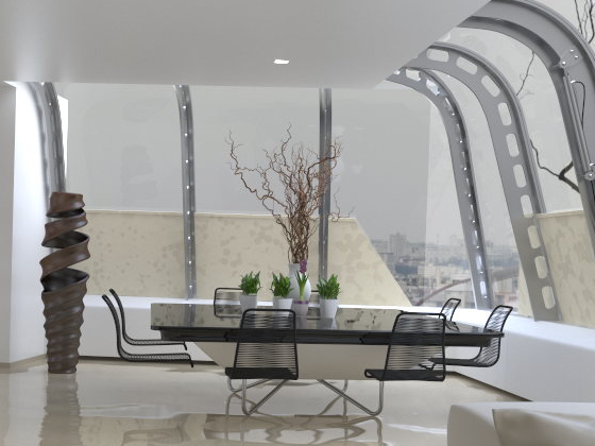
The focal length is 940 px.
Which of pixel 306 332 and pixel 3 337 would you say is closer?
pixel 306 332

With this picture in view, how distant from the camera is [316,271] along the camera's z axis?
10889 mm

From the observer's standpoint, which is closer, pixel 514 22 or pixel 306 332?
pixel 306 332

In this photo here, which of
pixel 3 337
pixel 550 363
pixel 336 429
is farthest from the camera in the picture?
pixel 3 337

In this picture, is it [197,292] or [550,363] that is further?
[197,292]

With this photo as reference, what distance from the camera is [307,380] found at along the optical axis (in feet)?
31.2

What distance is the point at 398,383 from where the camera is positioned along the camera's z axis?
373 inches

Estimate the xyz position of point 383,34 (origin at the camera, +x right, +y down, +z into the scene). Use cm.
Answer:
(63, -138, 700)

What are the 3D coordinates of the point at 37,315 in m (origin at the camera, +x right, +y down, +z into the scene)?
(-2.90, 1.04, 10.55)

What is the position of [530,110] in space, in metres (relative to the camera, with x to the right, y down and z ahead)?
(2.12, -1.02, 8.59)

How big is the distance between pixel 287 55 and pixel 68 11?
190 centimetres

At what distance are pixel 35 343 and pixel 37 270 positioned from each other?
82 centimetres

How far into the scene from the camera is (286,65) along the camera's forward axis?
824 cm

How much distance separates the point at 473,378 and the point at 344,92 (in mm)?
3401

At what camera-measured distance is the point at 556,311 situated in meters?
8.87

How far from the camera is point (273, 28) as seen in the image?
6.95m

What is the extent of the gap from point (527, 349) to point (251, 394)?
251 centimetres

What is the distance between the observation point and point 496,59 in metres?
8.59

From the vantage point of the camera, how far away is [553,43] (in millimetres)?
7217

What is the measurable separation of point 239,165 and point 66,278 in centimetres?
232

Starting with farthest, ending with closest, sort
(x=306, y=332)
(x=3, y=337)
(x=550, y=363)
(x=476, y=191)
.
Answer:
(x=476, y=191)
(x=3, y=337)
(x=550, y=363)
(x=306, y=332)

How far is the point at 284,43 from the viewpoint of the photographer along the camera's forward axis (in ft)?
24.3

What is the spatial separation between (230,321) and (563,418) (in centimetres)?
503
